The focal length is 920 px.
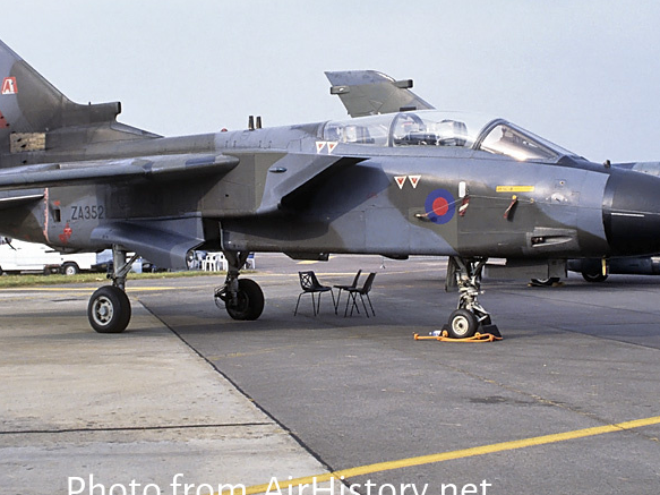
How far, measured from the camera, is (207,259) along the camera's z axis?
34.7 meters

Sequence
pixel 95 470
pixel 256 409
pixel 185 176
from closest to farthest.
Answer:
pixel 95 470 < pixel 256 409 < pixel 185 176

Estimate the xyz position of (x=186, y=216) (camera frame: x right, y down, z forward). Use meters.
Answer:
(-2.03, -0.43, 12.91)

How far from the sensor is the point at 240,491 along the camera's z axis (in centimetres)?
490

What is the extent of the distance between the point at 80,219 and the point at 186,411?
23.6 feet

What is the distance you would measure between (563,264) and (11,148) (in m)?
9.27

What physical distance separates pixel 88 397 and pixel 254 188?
16.6 feet

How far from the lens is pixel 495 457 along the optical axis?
18.8ft

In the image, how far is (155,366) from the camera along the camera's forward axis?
31.1ft

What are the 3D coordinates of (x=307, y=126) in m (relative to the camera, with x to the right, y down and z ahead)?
(-0.31, -1.66, 12.60)

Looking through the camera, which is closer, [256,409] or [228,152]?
[256,409]

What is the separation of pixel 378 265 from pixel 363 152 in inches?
1054

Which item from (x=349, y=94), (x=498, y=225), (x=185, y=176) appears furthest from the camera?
(x=349, y=94)

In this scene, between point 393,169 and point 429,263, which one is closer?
point 393,169

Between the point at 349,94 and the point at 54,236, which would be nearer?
the point at 54,236

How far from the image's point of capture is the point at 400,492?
4918mm

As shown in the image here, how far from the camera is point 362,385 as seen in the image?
827 centimetres

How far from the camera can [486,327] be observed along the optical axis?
38.0ft

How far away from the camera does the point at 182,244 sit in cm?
1264

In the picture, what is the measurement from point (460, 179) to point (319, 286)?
19.2 ft

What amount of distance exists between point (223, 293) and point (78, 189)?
287cm

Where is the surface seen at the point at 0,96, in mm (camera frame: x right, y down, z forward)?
(-5528, -2522, 15118)

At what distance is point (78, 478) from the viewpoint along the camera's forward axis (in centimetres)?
515
